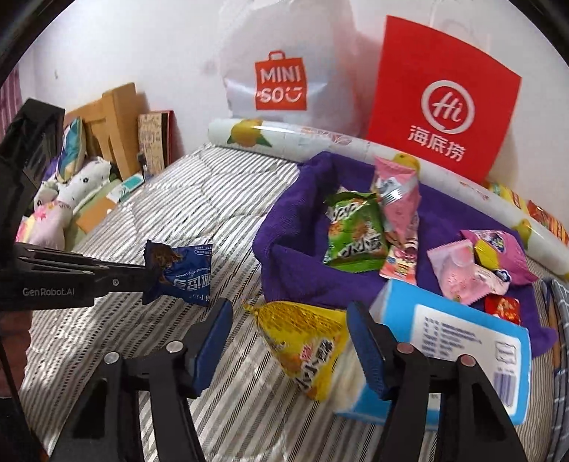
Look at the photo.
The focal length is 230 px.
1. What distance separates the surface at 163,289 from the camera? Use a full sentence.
The image puts the surface at 163,289 at a depth of 16.3 centimetres.
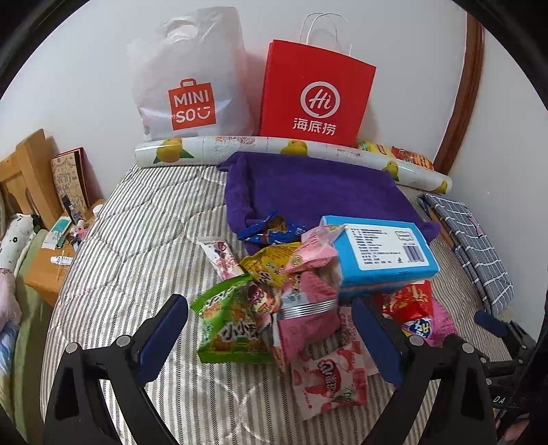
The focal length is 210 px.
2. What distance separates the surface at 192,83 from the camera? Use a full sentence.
The image puts the surface at 192,83 at a depth of 28.6 centimetres.
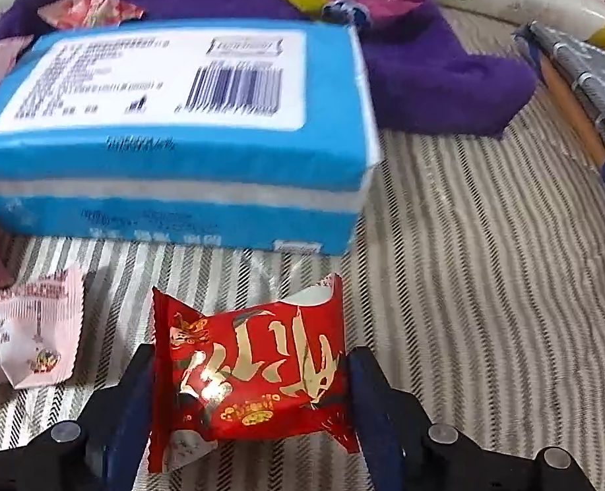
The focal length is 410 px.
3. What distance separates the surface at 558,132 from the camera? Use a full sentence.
The image puts the surface at 558,132 at a depth of 24.2 centimetres.
